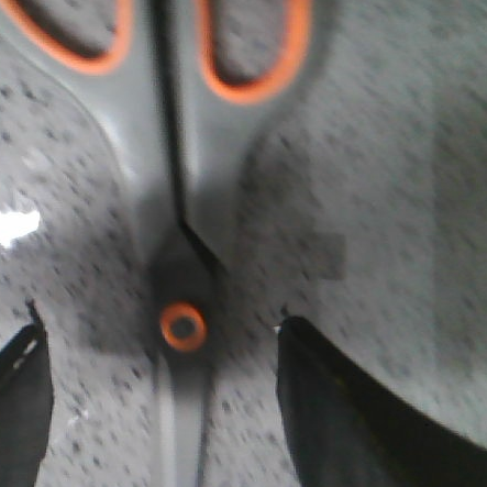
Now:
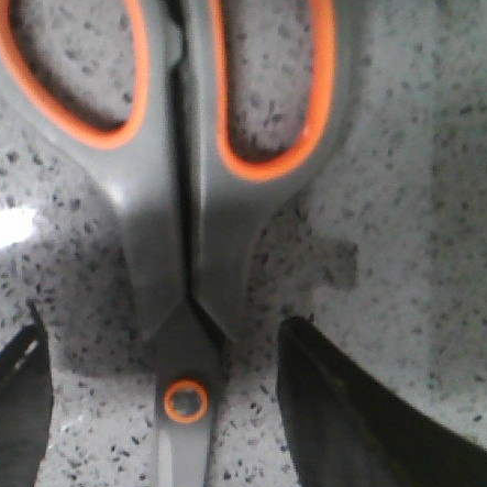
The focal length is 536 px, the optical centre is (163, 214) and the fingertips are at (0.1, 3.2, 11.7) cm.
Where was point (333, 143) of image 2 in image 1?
[311, 64]
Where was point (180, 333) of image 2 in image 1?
[174, 259]
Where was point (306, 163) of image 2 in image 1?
[285, 84]
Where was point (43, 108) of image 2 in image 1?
[31, 36]
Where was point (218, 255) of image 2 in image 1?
[207, 181]
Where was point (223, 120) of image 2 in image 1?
[204, 42]
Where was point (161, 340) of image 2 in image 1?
[156, 266]
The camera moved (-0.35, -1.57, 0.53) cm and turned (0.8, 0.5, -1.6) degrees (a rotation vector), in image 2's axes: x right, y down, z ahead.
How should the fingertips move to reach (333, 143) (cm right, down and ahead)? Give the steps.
Match in image 1: (311, 64)
Lens distortion: small
With the camera's turn undone = (311, 64) rotated by (-0.8, -0.5, 1.6) degrees = (309, 76)
Disparity in y = 76 - 143 = -67 px
Pixels from centre = 76 - 214 = -138 px
Depth = (focal length * move down - pixels from centre * move ahead) / disparity = (536 * (-1.57) - (-138) * 0.53) / (-67) = (-841.52 - (-73.14)) / (-67) = -768.38 / (-67) = 11.5 cm
Right of the camera = (x - centre x) * depth / focal length = (333 - 163) * 11.5 / 536 = 3.6 cm
Down from the camera = (y - centre y) * depth / focal length = (143 - 214) * 11.5 / 536 = -1.5 cm
Offset = (right, down, depth) - fingertips = (3.6, -1.5, 11.5) - (0.1, 3.2, 11.7) = (3.5, -4.7, -0.2) cm
Would the fingertips close on that exact spot? no
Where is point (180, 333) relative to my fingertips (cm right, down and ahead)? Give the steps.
Match in image 1: (174, 259)
Lens distortion: small
With the camera's turn undone = (174, 259) rotated by (-0.8, -0.5, 1.6) degrees = (168, 267)
Disparity in y = 267 - 333 = -66 px
Pixels from centre = 267 - 214 = 53 px
Depth = (focal length * move down - pixels from centre * move ahead) / disparity = (536 * (-1.57) - 53 * 0.53) / (-66) = (-841.52 - 28.09) / (-66) = -869.61 / (-66) = 13.2 cm
Right of the camera = (x - centre x) * depth / focal length = (180 - 163) * 13.2 / 536 = 0.4 cm
Down from the camera = (y - centre y) * depth / focal length = (333 - 214) * 13.2 / 536 = 2.9 cm
Offset = (right, down, depth) - fingertips = (0.4, 2.9, 13.2) - (0.1, 3.2, 11.7) = (0.3, -0.3, 1.5) cm
Would the fingertips close on that exact spot? maybe
